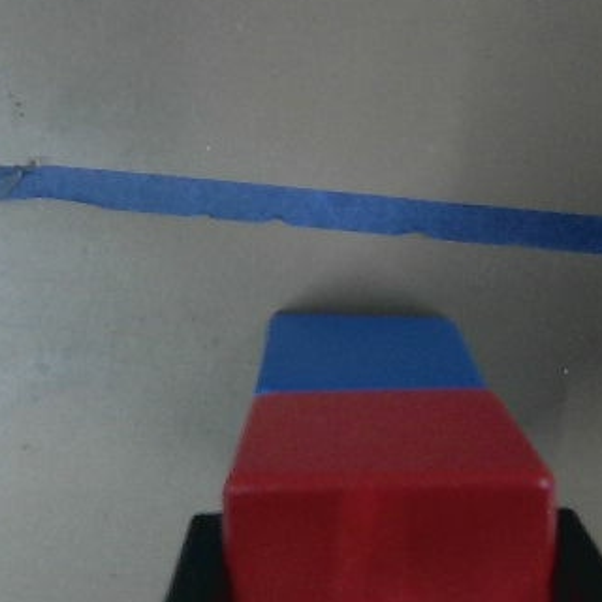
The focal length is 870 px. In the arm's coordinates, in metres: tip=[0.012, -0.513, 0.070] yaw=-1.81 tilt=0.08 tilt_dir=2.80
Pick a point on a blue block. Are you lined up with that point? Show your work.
Blue block: pixel (367, 352)
Spot straight below the gripper: (382, 563)
Offset right in the picture ≈ -0.001 m
Offset up in the picture ≈ 0.026 m
Picture right, in the arm's axes = (cos(yaw), sin(yaw)) = (cos(-1.81), sin(-1.81)) = (-0.237, -0.972)
Picture up, in the arm's axes = (-sin(yaw), cos(yaw)) = (0.972, -0.237)
Move = offset right × picture right + offset up × picture up = -0.001 × (-0.237, -0.972) + 0.026 × (0.972, -0.237) = (0.026, -0.005) m
Target = tip + move = (0.012, -0.513) + (0.026, -0.005) = (0.038, -0.518) m
Distance to move = √(0.026² + (-0.005)²) = 0.026 m
Lined up (within 0.02 m)? 0.026 ≥ 0.02, so no
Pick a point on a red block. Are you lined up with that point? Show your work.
Red block: pixel (388, 514)
Spot straight below the gripper: (382, 563)
Offset right in the picture ≈ -0.001 m
Offset up in the picture ≈ 0.020 m
Picture right, in the arm's axes = (cos(yaw), sin(yaw)) = (cos(-1.81), sin(-1.81)) = (-0.237, -0.972)
Picture up, in the arm's axes = (-sin(yaw), cos(yaw)) = (0.972, -0.237)
Move = offset right × picture right + offset up × picture up = -0.001 × (-0.237, -0.972) + 0.020 × (0.972, -0.237) = (0.020, -0.004) m
Target = tip + move = (0.012, -0.513) + (0.020, -0.004) = (0.032, -0.517) m
Distance to move = √(0.020² + (-0.004)²) = 0.02040 m
Lined up (within 0.02 m)? 0.02040 ≥ 0.02, so no
